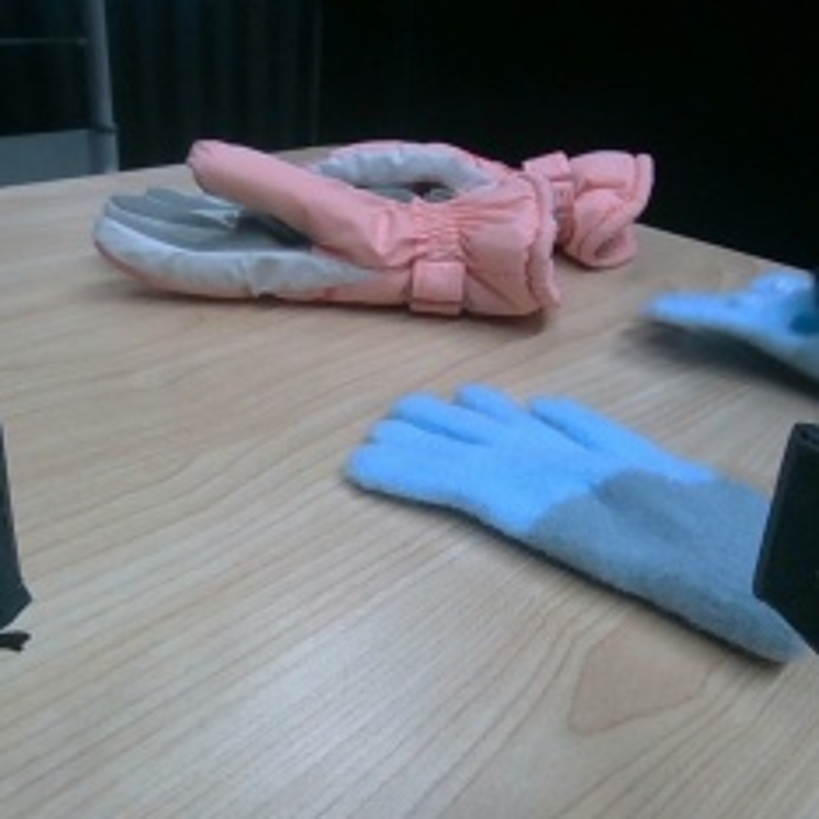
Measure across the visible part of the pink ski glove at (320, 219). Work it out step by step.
Physical span ≈ 27.6 cm
Opposite edges: (105, 203), (632, 243)
Span in the image = √((632 - 105)² + (243 - 203)²) = 529 px
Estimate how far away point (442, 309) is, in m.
0.327
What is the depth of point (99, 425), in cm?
24.6
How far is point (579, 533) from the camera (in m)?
0.192
